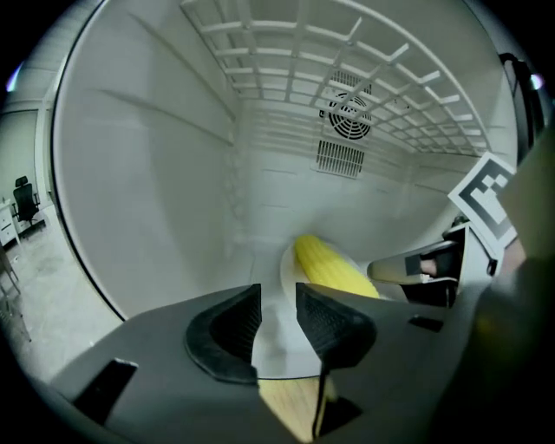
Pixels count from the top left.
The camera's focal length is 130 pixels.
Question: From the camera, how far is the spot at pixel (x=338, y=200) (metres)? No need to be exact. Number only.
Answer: 0.23

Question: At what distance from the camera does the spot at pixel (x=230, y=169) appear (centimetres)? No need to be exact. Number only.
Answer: 18

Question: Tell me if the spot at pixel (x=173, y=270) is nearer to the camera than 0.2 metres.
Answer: yes

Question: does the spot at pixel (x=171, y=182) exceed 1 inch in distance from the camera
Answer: yes

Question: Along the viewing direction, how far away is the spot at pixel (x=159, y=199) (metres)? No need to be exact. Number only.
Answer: 0.06

